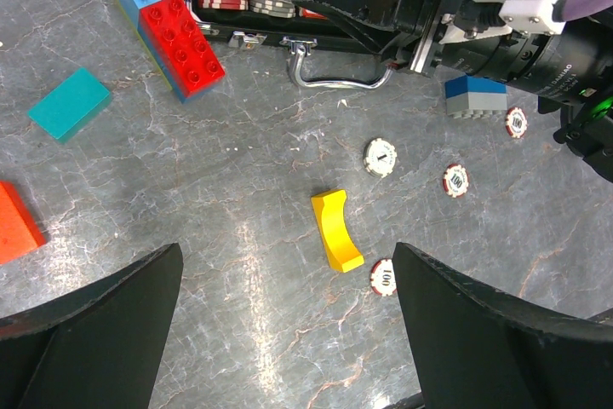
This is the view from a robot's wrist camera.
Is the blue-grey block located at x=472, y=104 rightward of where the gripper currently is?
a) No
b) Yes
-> b
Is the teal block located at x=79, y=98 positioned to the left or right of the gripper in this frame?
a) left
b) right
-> a
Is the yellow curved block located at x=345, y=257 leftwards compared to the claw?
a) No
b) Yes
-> a
